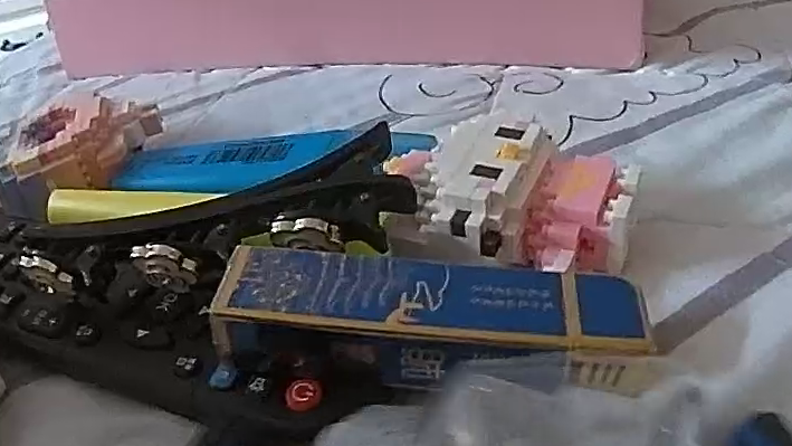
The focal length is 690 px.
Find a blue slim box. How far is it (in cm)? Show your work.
Pixel: (408, 320)
Edge pixels: (212, 306), (653, 343)
Size in the image = sqrt((653 - 212)^2 + (343 - 306)^2) = 443 px
Physical size ≈ 7.8 cm
Depth = focal length * physical size / size in the image = 690 * 7.8 / 443 = 12.1 cm
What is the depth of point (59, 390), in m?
0.127
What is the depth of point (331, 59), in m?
0.265
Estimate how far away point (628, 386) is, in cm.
11.7
